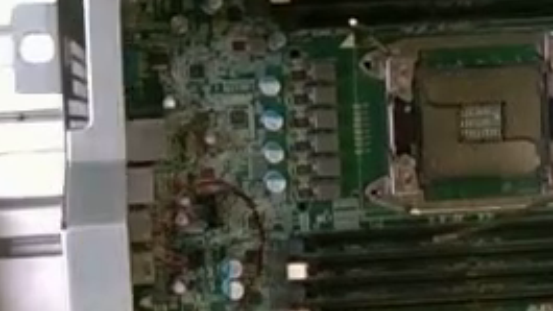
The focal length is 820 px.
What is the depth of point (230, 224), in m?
0.358
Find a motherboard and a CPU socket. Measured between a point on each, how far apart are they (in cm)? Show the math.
Motherboard: pixel (462, 161), depth ≈ 35.4 cm
CPU socket: pixel (481, 103), depth ≈ 35.4 cm
Gap across the image ≈ 2.6 cm
Depth gap = 35.4 - 35.4 = 0.0 cm
Straight-line distance = √(gap across the image² + depth gap²) = √(2.6² + 0.0²) = 2.6 cm
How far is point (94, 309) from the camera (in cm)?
20.8
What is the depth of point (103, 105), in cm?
22.1
